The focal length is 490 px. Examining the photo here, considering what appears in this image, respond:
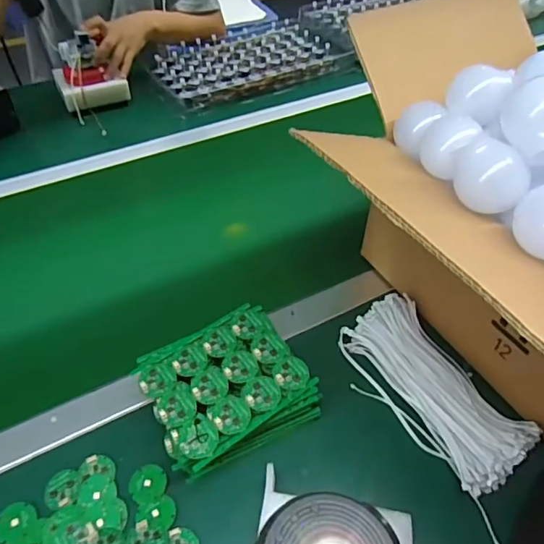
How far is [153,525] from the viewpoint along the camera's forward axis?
0.436 meters

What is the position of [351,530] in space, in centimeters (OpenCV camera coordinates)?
(5.6, 18.4, 35.4)

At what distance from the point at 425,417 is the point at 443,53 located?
1.367 ft

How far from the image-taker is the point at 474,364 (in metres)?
0.544

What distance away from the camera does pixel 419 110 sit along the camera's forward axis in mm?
512

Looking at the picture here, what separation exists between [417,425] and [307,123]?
601mm

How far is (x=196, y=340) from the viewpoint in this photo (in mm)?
497

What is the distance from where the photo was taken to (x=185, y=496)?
46.0cm

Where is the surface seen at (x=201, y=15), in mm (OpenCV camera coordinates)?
(-154, -560, 1049)

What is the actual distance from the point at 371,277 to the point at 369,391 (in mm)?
174

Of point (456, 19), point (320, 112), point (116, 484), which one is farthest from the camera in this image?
point (320, 112)

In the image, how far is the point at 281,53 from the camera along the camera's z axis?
1.022 meters

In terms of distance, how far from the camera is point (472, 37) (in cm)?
58.7

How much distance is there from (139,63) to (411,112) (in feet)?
2.261

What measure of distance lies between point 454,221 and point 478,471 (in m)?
0.227

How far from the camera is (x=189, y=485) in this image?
46.5 centimetres

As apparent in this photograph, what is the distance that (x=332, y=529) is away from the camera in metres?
0.355

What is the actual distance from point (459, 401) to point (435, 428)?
0.115ft

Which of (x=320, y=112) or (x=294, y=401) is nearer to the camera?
(x=294, y=401)

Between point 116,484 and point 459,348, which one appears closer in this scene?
point 116,484

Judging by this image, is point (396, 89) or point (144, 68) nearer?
point (396, 89)

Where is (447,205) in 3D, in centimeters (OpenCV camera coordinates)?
(16.2, -6.2, 45.0)

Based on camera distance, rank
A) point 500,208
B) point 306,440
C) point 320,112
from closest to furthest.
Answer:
point 500,208 → point 306,440 → point 320,112
